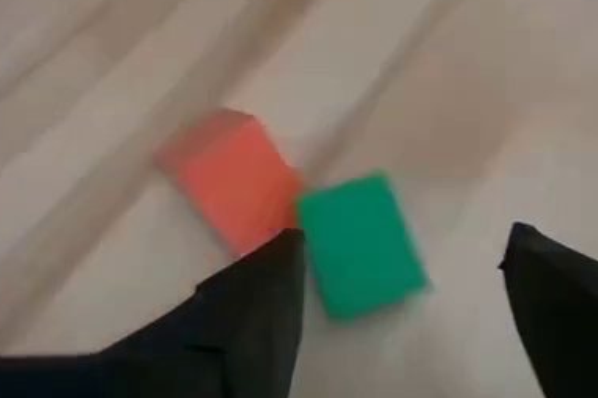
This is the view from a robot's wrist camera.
[INFO] lateral gap from the jaws to the red block at pixel [230, 175] (centimeters; count left as positive): 4.8
[INFO] the green block at pixel [358, 249] ahead of fingertips along the tool axis (centimeters): 3.3
[INFO] the green block at pixel [358, 249] in-plane TCP correction (centimeters; positive means left and down): (1.1, 1.9)
